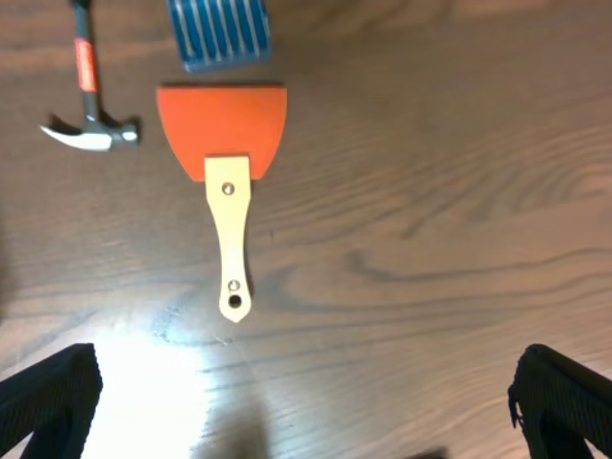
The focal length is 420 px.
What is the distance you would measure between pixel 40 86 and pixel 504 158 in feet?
1.262

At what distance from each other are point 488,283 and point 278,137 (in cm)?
23.1

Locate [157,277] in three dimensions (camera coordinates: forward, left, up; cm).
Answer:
(32.3, 11.7, -3.8)

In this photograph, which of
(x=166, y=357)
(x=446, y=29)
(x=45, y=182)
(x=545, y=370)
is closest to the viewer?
(x=545, y=370)

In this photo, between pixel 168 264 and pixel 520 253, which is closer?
pixel 168 264

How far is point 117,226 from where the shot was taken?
0.315 meters

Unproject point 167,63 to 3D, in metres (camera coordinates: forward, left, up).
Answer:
(0.314, 0.107, 0.128)

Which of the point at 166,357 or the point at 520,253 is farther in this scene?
the point at 520,253

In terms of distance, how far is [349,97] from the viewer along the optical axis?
34.3 centimetres

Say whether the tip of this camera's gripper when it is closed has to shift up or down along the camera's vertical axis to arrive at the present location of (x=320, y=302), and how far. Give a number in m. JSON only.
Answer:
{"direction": "down", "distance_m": 0.027}

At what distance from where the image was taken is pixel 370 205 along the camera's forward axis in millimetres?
353

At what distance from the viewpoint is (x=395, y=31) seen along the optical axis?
347 millimetres

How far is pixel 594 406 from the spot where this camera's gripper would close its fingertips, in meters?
0.058

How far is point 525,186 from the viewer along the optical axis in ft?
1.250

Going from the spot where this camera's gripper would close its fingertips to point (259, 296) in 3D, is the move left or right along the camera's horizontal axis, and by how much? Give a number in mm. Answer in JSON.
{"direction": "left", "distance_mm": 35}

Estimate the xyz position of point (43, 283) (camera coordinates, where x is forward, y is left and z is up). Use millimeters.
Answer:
(307, 199, -41)

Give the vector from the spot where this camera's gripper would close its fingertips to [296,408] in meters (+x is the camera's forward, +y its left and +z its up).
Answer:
(0.258, 0.005, -0.119)

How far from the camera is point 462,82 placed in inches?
14.24

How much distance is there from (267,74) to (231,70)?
2.8 centimetres

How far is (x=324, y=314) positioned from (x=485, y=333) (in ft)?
0.504

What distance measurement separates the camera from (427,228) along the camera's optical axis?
36.5 cm

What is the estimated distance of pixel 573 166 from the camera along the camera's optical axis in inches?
15.32

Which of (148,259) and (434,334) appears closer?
(148,259)

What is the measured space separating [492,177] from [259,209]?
0.211 m

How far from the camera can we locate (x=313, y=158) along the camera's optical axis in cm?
34.1

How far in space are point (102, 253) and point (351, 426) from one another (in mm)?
255

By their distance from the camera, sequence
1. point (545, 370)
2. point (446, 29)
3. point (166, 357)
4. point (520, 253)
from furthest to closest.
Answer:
1. point (520, 253)
2. point (446, 29)
3. point (166, 357)
4. point (545, 370)
